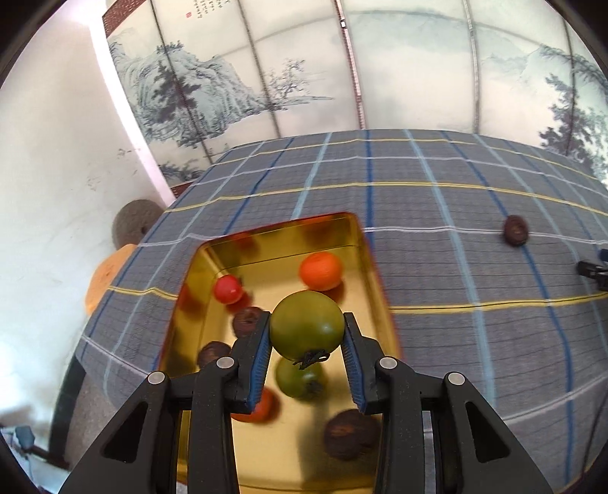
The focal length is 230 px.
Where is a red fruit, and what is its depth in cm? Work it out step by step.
Position in the image: (227, 289)
Edges: (220, 277), (235, 303)
Apparent span = √((235 - 220)² + (303 - 277)²) = 30 px
Physical span ≈ 3.1 cm
Distance = focal length × physical span / apparent span = 230 × 3.1 / 30 = 23.8 cm
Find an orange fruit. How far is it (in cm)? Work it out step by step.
Position in the image: (320, 270)
Edges: (298, 271), (342, 271)
Apparent span = 342 - 298 = 44 px
Physical span ≈ 4.1 cm
Distance = focal length × physical span / apparent span = 230 × 4.1 / 44 = 21.4 cm
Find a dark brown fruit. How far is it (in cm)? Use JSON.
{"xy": [348, 433], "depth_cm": 11.2}
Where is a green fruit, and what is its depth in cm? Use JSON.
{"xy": [306, 330], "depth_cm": 9.2}
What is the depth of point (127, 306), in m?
0.27
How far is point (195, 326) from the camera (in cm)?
20.9
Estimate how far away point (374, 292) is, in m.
0.18
